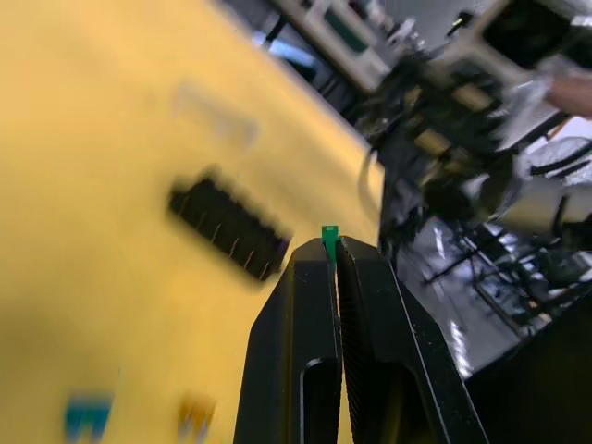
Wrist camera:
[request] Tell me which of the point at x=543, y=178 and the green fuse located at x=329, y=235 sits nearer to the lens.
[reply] That would be the green fuse located at x=329, y=235.
